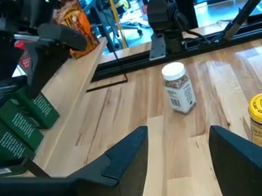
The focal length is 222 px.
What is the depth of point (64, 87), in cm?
42.3
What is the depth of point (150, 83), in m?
0.62
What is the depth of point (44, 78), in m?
0.30
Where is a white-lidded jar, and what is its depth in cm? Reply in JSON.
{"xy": [178, 88], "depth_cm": 43.4}
